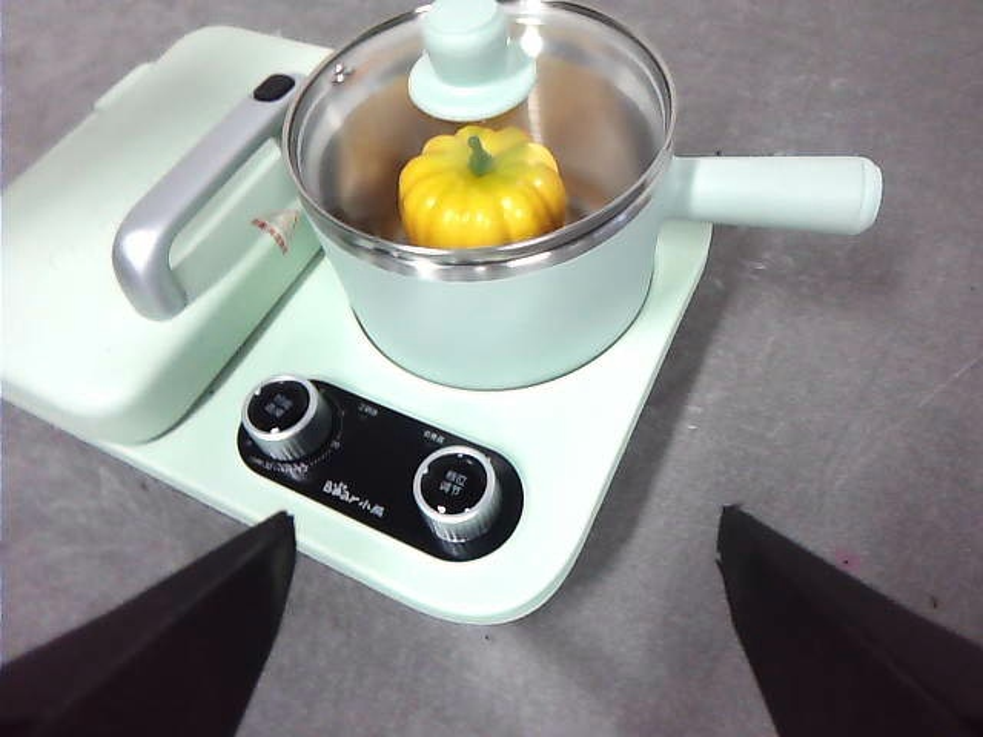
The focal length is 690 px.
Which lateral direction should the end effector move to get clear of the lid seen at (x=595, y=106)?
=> left
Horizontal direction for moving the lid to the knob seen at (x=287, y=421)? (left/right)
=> left
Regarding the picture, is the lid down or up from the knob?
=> up
